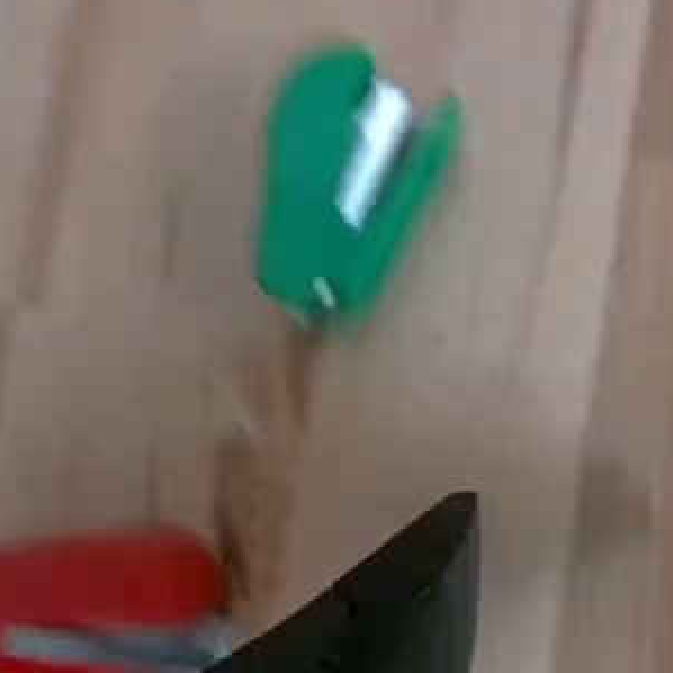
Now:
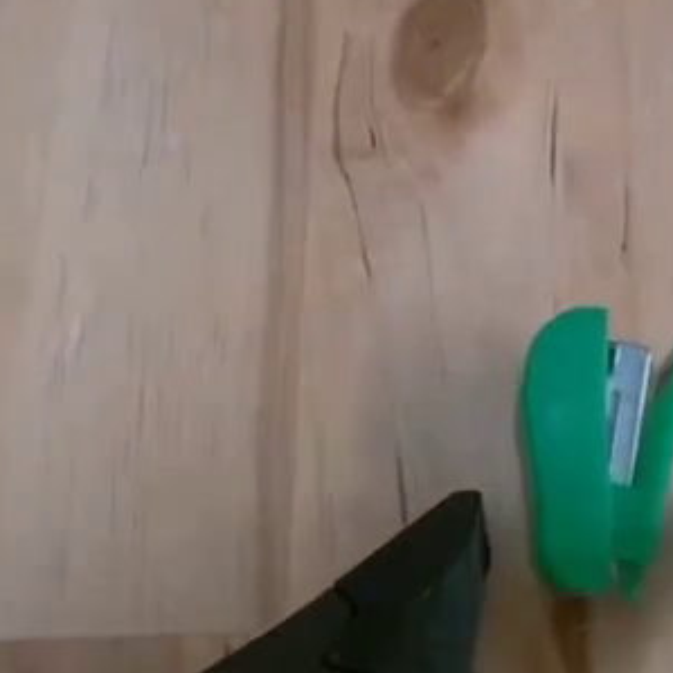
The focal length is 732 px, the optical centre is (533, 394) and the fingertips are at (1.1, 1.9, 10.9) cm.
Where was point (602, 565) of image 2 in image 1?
[307, 278]
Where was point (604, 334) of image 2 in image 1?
[366, 72]
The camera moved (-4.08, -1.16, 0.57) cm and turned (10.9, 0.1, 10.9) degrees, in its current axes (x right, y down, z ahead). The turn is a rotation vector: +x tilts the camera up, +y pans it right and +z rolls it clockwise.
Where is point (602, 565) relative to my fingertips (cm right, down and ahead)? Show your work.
Match in image 1: (307, 278)
Lens distortion: small
Corrected for the turn = (307, 278) rotated by (-10.9, -0.1, -10.9) degrees = (302, 462)
Parallax in x = 302 − 602 = -300 px
Pixels from centre = 302 − 533 = -231 px
Depth = (focal length × move right − pixels from centre × move ahead) / parallax = (732 × (-4.08) − (-231) × 0.57) / (-300) = (-2986.56 − (-131.67)) / (-300) = -2854.89 / (-300) = 9.5 cm
Right of the camera = (x − centre x) × depth / focal length = (602 − 533) × 9.5 / 732 = 0.9 cm
Down from the camera = (y − centre y) × depth / focal length = (565 − 394) × 9.5 / 732 = 2.2 cm
Offset = (right, down, depth) − fingertips = (0.9, 2.2, 9.5) − (1.1, 1.9, 10.9) = (-0.2, 0.3, -1.4) cm
Would closing now pinch that exact spot? yes
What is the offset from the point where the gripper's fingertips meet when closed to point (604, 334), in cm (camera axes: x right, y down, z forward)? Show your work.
Match in image 1: (366, 72)
Lens distortion: small
Corrected for the turn = (366, 72) rotated by (-10.9, -0.1, -10.9) degrees = (332, 261)
Parallax in x = 332 − 604 = -272 px
Pixels from centre = 332 − 533 = -201 px
Depth = (focal length × move right − pixels from centre × move ahead) / parallax = (732 × (-4.08) − (-201) × 0.57) / (-272) = (-2986.56 − (-114.57)) / (-272) = -2871.99 / (-272) = 10.6 cm
Right of the camera = (x − centre x) × depth / focal length = (604 − 533) × 10.6 / 732 = 1.0 cm
Down from the camera = (y − centre y) × depth / focal length = (334 − 394) × 10.6 / 732 = -0.9 cm
Offset = (right, down, depth) − fingertips = (1.0, -0.9, 10.6) − (1.1, 1.9, 10.9) = (-0.1, -2.8, -0.3) cm
Would closing now pinch that exact spot? no
